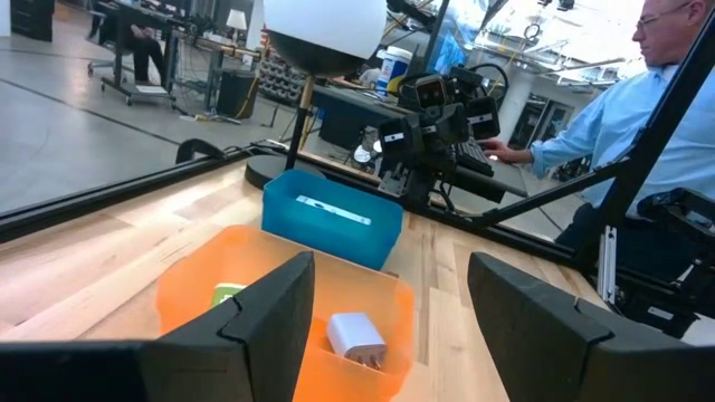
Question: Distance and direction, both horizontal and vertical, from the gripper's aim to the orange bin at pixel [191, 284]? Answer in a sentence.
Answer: 14.8cm left and 10.5cm down should do it.

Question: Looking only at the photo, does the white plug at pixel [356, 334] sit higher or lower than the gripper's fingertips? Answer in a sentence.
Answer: In the photo, the white plug at pixel [356, 334] appears lower than the gripper's fingertips.

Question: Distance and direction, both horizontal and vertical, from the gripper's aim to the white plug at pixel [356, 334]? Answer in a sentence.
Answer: 1.4cm left and 14.8cm down should do it.

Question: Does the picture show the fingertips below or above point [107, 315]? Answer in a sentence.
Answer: In the picture, the fingertips are above point [107, 315].

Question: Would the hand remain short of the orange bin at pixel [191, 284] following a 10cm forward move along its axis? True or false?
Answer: true

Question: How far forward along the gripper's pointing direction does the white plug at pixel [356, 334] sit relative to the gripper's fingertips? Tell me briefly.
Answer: 14.9cm forward.

